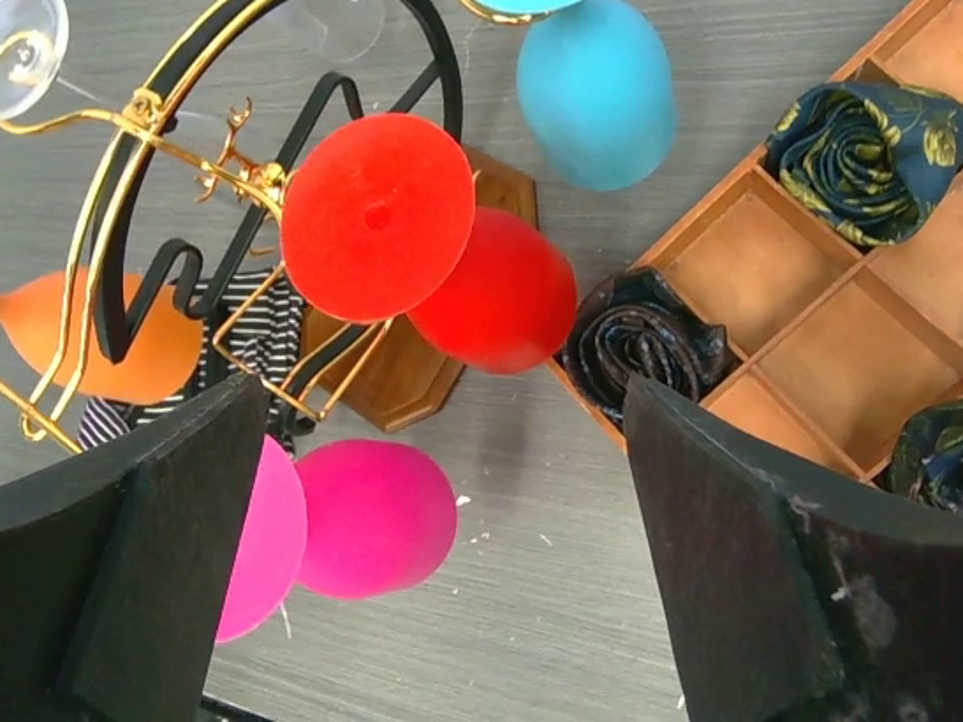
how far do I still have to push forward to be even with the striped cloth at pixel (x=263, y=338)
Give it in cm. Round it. The striped cloth at pixel (x=263, y=338) is 26 centimetres ahead.
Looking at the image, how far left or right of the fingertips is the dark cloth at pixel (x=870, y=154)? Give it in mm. 246 millimetres to the right.
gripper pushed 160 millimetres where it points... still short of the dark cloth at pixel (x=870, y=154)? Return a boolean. true
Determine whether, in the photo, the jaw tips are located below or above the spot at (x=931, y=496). In the photo, the jaw tips are above the spot at (x=931, y=496).
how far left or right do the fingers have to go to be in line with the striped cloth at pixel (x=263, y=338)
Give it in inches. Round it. Just about 6 inches to the left.
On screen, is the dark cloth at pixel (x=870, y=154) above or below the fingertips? In the frame, the dark cloth at pixel (x=870, y=154) is above the fingertips.
